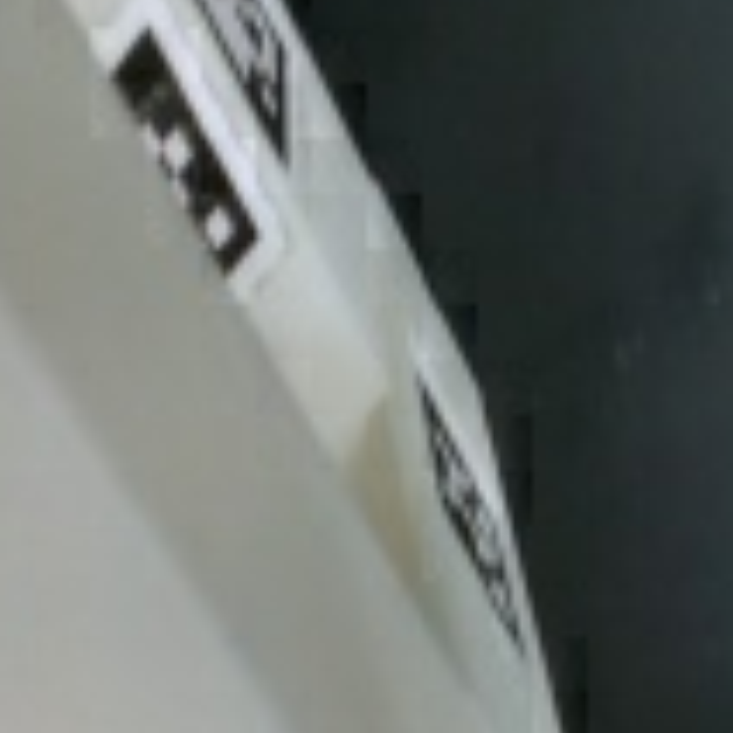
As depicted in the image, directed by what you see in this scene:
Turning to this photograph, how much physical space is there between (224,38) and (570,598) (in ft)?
0.297

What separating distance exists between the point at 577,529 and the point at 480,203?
37 mm

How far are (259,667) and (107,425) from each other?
0.015 m

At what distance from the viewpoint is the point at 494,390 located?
181mm

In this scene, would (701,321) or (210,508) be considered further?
(701,321)

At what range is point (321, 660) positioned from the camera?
9.2 centimetres

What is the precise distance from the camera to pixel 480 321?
0.586 ft

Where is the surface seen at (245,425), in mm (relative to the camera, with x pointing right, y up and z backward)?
(-11, -3, -100)

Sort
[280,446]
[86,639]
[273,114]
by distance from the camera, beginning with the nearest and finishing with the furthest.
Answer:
[86,639], [280,446], [273,114]

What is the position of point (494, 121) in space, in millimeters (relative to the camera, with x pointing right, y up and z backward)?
(20, 21, -172)

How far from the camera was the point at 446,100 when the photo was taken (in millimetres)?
171

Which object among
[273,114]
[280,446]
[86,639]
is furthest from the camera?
[273,114]

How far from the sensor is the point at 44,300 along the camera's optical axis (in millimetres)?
79

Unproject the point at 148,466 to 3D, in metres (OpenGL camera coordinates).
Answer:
(-0.016, -0.004, -0.082)

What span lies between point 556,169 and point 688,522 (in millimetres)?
43

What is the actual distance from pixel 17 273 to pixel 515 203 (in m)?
0.109

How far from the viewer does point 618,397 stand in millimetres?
182

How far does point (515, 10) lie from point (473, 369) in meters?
0.033

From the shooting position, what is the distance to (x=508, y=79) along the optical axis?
0.560ft

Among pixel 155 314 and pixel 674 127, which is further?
pixel 674 127

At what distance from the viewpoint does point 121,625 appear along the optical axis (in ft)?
0.265

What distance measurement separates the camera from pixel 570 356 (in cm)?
18.0

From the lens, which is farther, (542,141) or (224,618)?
(542,141)
